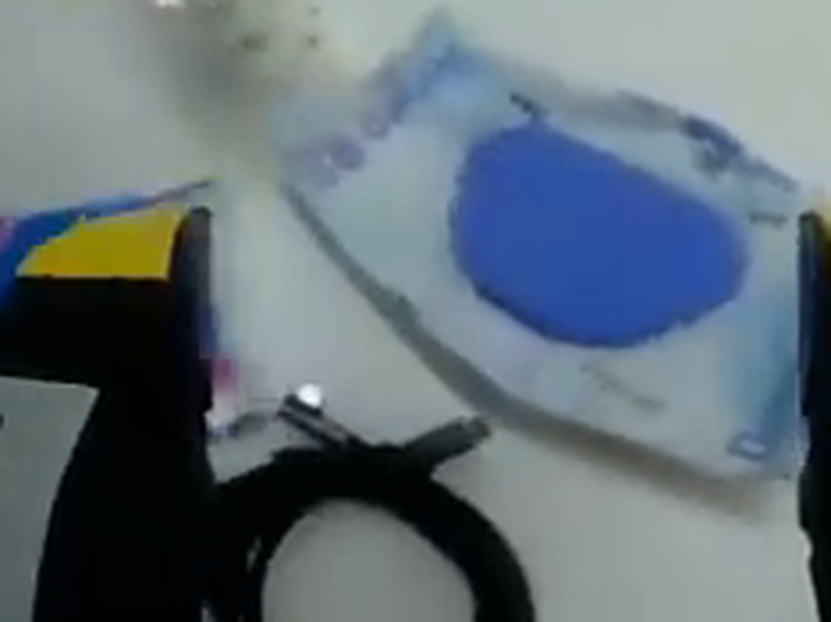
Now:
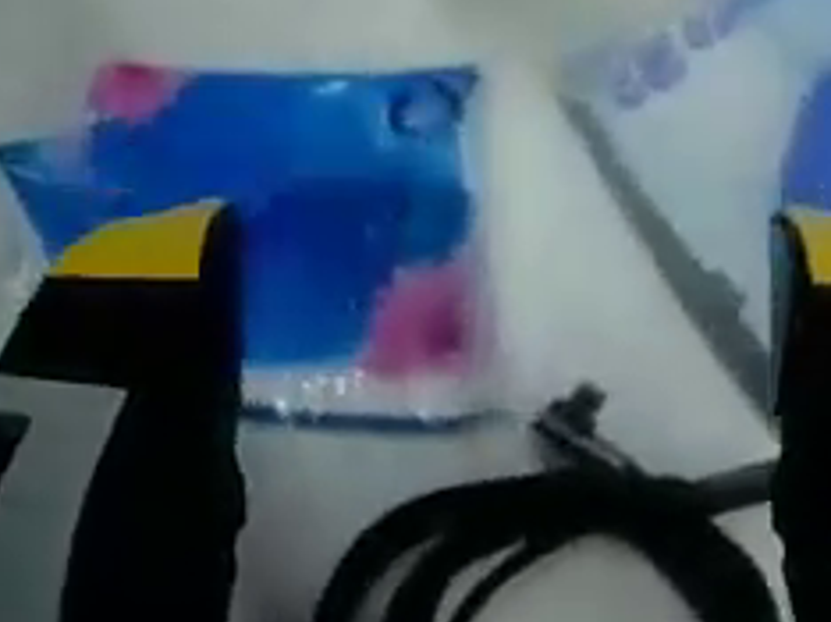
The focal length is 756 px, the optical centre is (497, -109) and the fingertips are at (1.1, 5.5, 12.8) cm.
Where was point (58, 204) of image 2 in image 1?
out of view
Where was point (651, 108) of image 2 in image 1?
[344, 186]
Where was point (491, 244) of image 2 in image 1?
[240, 301]
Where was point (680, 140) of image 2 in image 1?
[368, 207]
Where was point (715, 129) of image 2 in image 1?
[395, 196]
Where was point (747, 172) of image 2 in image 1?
[422, 224]
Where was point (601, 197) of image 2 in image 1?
[319, 256]
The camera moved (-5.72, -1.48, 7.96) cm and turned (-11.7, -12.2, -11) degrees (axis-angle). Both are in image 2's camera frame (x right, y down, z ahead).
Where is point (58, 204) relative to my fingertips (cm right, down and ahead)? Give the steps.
Same point in image 1: out of view, so can't triangulate
Depth by eye ≈ 16.1 cm
Right of the camera ≈ -11.5 cm
Down from the camera ≈ 8.2 cm
Offset = (right, down, depth) − fingertips = (-11.5, 8.2, 16.1) − (1.1, 5.5, 12.8) = (-12.6, 2.7, 3.3) cm
Between the fingers? no
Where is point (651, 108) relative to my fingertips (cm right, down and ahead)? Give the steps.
Same point in image 1: (344, 186)
Lens distortion: too large to triangulate
Depth by eye ≈ 20.4 cm
Right of the camera ≈ 4.3 cm
Down from the camera ≈ 6.1 cm
Offset = (right, down, depth) − fingertips = (4.3, 6.1, 20.4) − (1.1, 5.5, 12.8) = (3.2, 0.6, 7.6) cm
Between the fingers? no
